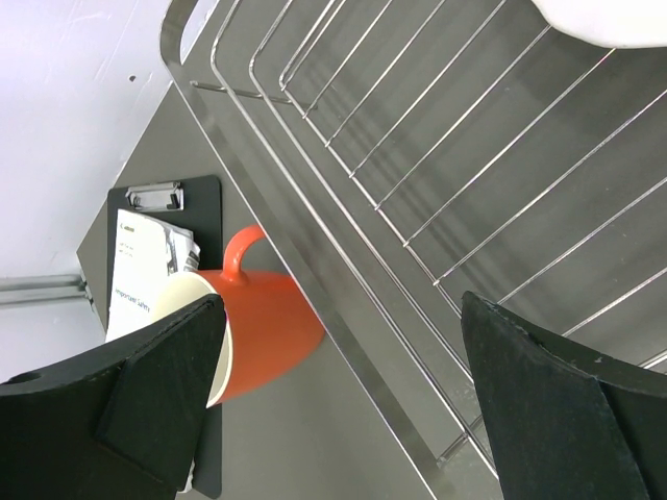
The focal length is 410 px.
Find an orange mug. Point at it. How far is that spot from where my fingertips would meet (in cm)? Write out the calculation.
Where the fingertips would meet: at (341, 303), depth ≈ 14.9 cm
Orange mug: at (274, 328), depth ≈ 25.0 cm
Ahead = object depth - fingertip depth = 25.0 - 14.9 = 10.1 cm
Right of the fingertips ≈ -4.0 cm
Down from the fingertips ≈ 2.9 cm
Distance = sqrt(ahead^2 + right^2 + down^2) = sqrt(10.1^2 + (-4.0)^2 + 2.9^2) = 11.2 cm
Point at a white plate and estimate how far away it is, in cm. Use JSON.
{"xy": [606, 23], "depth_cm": 14.9}
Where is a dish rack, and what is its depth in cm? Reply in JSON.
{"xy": [485, 146], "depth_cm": 24.1}
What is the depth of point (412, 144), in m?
0.268
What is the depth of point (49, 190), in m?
0.459
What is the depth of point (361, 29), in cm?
29.0
